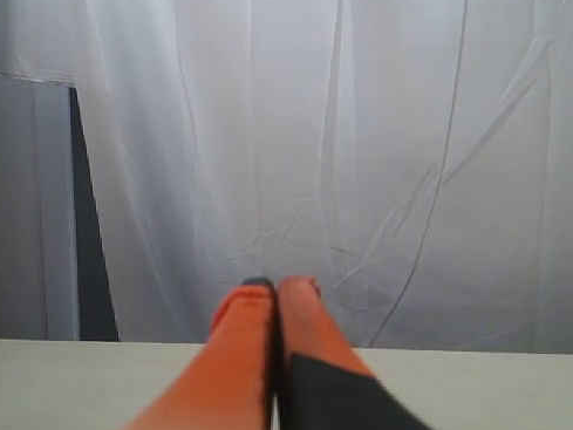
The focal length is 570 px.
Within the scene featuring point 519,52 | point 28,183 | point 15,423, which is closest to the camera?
point 15,423

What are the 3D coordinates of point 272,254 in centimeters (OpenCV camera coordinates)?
(-2.1, 6.0, 87.6)

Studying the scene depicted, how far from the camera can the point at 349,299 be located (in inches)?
35.22

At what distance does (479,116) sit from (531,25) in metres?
0.137

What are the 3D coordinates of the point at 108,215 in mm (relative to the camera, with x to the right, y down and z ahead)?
(-276, 0, 892)

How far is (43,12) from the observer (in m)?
0.809

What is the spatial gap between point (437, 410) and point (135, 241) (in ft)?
1.655

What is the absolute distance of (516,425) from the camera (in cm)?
60.4

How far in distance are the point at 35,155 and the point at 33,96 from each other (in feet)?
0.345

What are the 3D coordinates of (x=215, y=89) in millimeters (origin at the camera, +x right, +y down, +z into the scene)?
(-102, -178, 806)

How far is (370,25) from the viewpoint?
0.777 m

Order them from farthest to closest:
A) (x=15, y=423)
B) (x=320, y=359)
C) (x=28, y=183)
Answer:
(x=28, y=183) → (x=15, y=423) → (x=320, y=359)

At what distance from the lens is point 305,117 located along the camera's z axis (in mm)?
815

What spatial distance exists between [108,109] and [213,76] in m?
0.170

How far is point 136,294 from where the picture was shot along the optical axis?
926 millimetres

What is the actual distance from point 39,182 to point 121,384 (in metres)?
0.535

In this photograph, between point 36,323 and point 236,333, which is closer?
point 236,333

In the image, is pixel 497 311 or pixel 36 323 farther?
pixel 36 323

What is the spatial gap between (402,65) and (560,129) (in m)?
0.237

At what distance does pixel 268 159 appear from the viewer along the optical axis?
0.834 m

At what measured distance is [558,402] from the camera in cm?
65.0

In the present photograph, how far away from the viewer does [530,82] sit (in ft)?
2.606

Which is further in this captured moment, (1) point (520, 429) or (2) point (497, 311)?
(2) point (497, 311)
